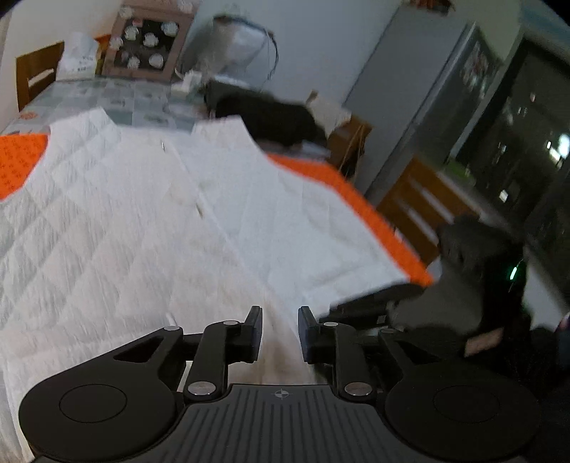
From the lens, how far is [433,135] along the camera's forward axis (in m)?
1.186

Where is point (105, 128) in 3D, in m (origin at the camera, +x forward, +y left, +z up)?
(0.320, 0.278, 0.186)

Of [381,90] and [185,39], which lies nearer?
[185,39]

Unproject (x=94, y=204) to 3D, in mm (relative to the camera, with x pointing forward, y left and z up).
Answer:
(224, 194, 43)

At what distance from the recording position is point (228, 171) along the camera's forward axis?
38.5 centimetres

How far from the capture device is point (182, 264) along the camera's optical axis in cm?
22.2

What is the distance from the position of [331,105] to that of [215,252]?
120.2 cm

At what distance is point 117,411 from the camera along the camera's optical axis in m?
0.042

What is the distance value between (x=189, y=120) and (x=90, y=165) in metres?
0.347

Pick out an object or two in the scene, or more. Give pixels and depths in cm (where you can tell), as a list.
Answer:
- white quilted vest [143, 214]: 24.4 cm
- black bag [271, 121]: 53.6 cm
- orange mat [21, 160]
- fridge [428, 107]: 102.5 cm
- framed box [146, 46]: 61.4 cm

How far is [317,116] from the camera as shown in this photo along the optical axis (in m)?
1.230

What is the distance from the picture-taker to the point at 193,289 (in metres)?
0.211

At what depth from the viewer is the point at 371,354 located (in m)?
0.090

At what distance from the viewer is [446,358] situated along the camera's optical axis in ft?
0.226

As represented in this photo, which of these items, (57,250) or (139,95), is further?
(139,95)

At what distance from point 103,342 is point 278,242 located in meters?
0.217

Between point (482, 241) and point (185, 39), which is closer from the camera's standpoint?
point (482, 241)

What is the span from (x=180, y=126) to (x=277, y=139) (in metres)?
0.221
